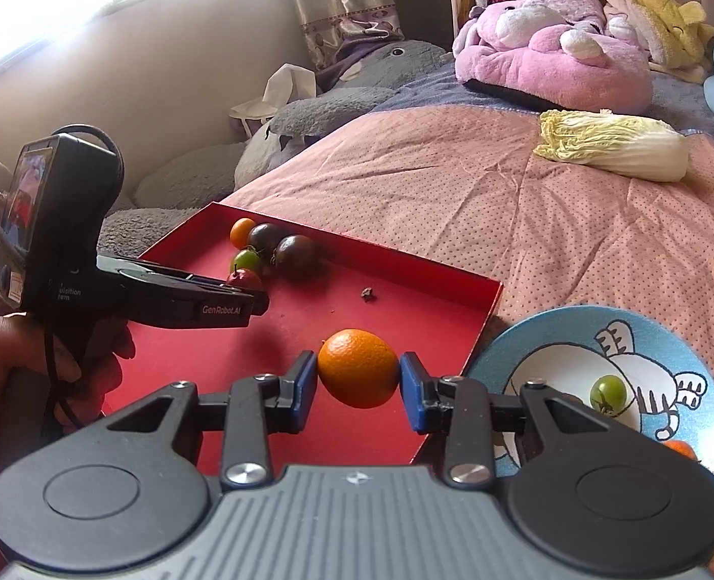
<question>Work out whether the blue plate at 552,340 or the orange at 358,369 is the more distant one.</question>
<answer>blue plate</answer>
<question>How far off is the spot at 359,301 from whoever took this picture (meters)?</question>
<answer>0.31</answer>
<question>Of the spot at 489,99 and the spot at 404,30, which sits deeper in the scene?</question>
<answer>spot at 404,30</answer>
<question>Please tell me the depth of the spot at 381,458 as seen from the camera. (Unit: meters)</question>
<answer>0.22</answer>
